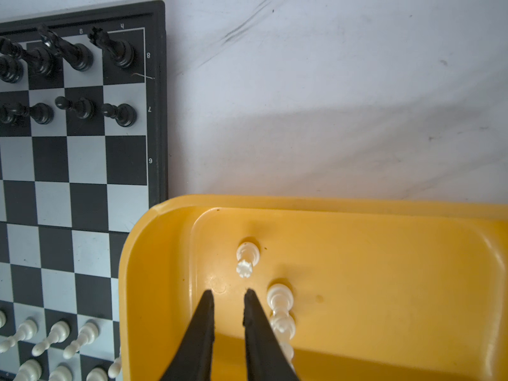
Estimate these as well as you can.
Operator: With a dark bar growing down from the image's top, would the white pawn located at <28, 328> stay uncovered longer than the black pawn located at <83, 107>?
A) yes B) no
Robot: A)
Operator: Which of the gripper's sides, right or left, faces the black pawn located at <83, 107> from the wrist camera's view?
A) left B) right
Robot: A)
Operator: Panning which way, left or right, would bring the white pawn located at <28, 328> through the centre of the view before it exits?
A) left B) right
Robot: A)
